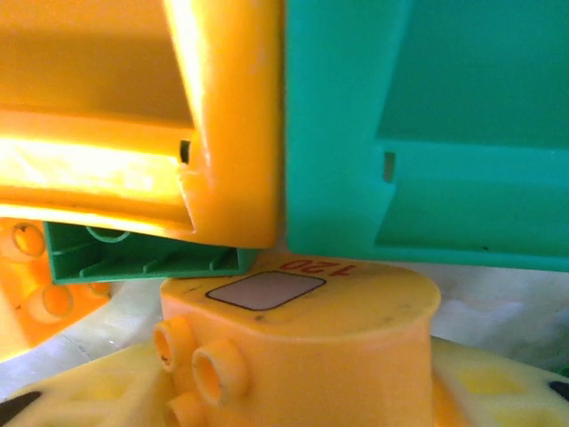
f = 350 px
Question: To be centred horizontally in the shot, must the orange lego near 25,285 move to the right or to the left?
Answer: right

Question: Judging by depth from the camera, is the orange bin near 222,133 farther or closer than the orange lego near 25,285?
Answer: closer

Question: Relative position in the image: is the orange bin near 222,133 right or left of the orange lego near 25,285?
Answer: right

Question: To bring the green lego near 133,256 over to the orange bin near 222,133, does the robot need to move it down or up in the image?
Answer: up

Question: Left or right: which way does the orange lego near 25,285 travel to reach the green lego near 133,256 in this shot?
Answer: right

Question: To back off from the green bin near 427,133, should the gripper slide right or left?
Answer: left

